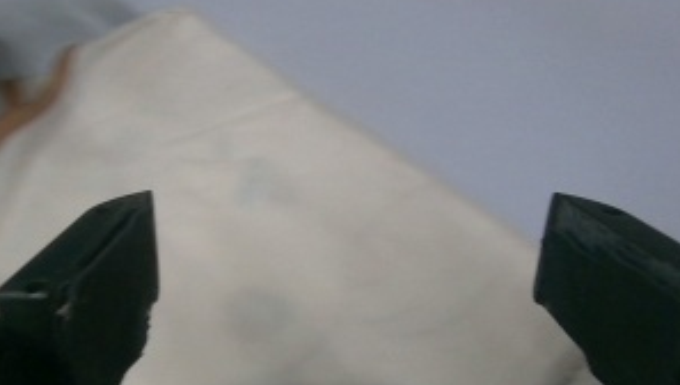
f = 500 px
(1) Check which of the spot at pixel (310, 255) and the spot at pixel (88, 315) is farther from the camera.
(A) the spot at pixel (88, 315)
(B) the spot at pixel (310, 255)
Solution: B
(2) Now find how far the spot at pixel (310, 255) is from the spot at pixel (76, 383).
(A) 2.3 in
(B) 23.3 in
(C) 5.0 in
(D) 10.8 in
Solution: C
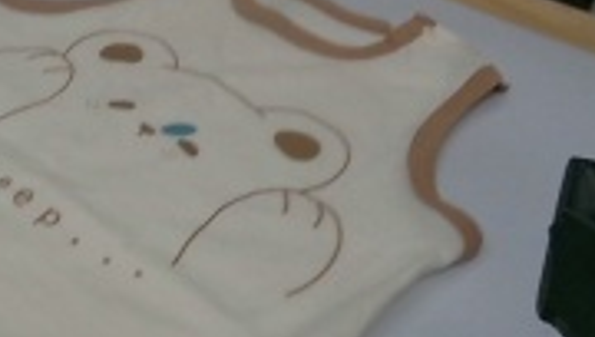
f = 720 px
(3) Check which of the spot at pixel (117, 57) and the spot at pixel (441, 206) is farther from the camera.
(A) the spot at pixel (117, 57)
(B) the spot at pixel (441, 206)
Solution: A
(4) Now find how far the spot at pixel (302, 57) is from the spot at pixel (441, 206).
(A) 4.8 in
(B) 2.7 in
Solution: A
